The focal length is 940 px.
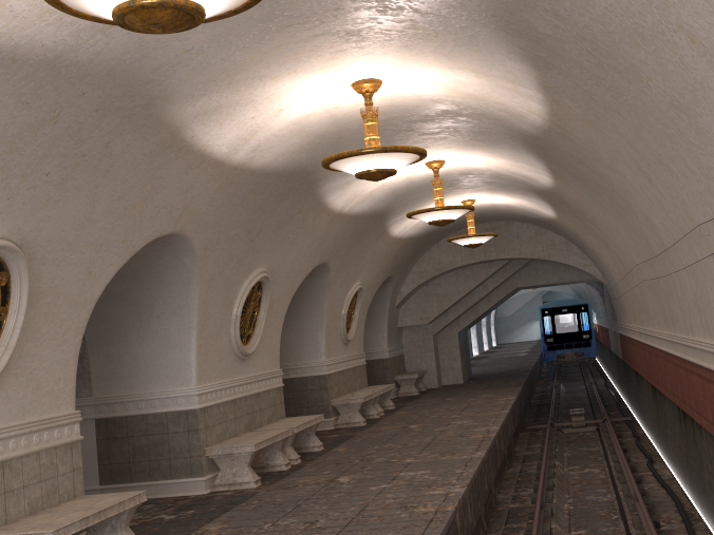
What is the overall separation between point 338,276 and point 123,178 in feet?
29.5

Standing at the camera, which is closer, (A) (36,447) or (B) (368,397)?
(A) (36,447)

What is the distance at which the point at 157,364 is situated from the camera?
36.8ft

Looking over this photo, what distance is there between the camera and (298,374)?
1703 centimetres

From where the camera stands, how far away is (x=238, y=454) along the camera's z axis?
11.1 metres

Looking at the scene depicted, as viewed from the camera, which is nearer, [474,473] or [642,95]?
[642,95]

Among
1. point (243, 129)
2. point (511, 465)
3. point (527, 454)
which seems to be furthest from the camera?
point (527, 454)

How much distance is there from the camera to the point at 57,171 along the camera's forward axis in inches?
281

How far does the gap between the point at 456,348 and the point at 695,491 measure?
1367cm

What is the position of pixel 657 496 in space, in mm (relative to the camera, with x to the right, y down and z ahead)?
(4141, 3160, 12792)

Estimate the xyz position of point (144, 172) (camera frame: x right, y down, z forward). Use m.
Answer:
(-1.85, -0.83, 8.29)

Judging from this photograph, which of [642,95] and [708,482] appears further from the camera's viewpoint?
[708,482]

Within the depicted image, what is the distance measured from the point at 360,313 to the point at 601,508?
25.5 feet

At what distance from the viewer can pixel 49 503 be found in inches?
310

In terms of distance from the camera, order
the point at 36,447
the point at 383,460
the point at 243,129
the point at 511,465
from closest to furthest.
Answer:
the point at 36,447, the point at 243,129, the point at 383,460, the point at 511,465

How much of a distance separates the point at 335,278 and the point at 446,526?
9.12 metres

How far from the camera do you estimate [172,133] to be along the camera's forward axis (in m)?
8.11

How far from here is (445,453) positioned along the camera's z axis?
1206cm

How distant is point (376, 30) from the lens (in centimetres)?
731

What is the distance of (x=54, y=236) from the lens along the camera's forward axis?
24.9 ft

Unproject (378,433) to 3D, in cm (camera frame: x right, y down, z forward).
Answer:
(36, 269, 1533)

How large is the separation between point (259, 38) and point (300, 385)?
1057 centimetres

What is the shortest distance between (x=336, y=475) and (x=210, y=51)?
19.3 feet
